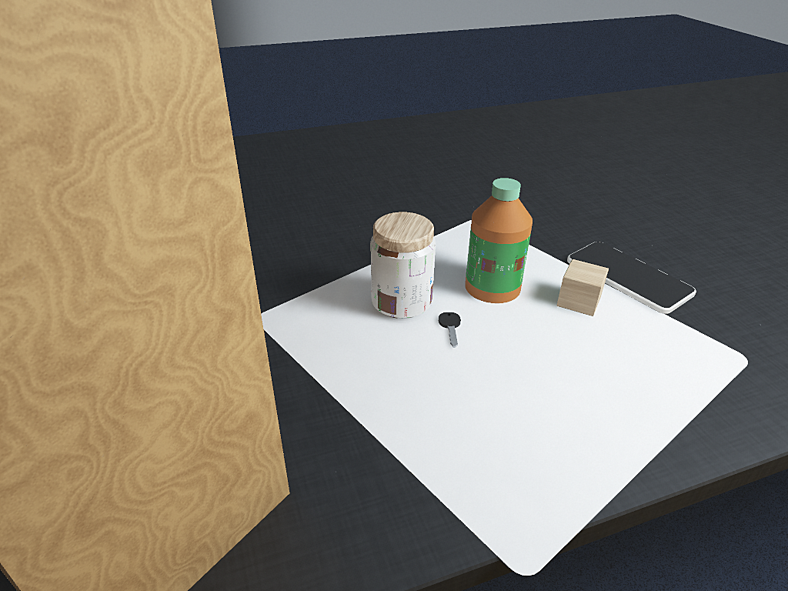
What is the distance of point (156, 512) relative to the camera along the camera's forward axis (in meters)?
0.355

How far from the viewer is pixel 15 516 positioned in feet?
0.908

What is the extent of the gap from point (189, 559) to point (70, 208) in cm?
26.8

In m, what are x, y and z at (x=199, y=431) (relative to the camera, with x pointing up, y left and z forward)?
(-0.084, 0.120, 0.360)

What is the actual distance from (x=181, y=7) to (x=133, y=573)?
32.3cm

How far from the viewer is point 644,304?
27.05 inches

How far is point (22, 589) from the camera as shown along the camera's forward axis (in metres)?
0.296

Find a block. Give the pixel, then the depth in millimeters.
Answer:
[582,287], 654 millimeters

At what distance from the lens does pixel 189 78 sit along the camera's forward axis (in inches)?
10.46

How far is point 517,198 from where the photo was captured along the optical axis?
2.095 feet

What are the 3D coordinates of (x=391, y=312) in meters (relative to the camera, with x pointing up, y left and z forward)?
(-0.019, 0.003, 0.652)

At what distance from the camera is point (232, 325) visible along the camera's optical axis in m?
0.348

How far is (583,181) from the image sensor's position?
3.141ft

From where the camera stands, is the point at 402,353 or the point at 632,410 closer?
the point at 632,410

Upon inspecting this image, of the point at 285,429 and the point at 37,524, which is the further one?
the point at 285,429

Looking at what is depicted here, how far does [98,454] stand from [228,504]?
0.133m

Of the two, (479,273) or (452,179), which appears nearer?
(479,273)

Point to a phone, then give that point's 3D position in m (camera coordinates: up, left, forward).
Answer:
(636,278), at (0.021, -0.300, 0.718)

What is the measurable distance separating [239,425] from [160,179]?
7.25 inches
